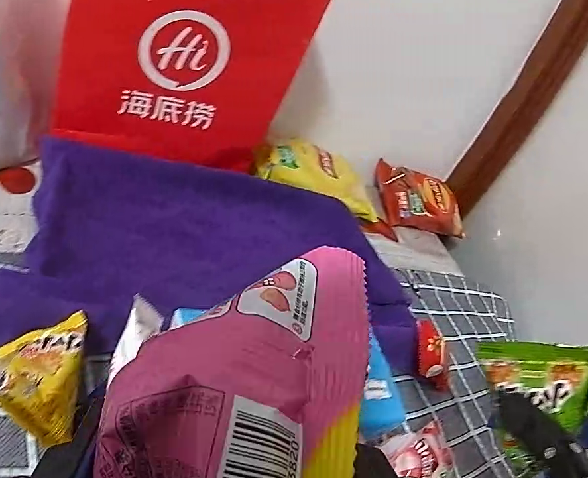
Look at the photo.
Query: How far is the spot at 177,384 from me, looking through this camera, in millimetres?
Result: 73 mm.
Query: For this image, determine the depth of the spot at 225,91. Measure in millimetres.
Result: Around 390 mm.
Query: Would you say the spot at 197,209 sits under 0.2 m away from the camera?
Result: no
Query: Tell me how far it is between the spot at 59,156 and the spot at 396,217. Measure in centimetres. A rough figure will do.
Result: Close to 48 cm.
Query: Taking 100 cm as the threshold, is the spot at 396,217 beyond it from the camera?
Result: no
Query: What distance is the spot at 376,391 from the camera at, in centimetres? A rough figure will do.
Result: 26 cm or so.
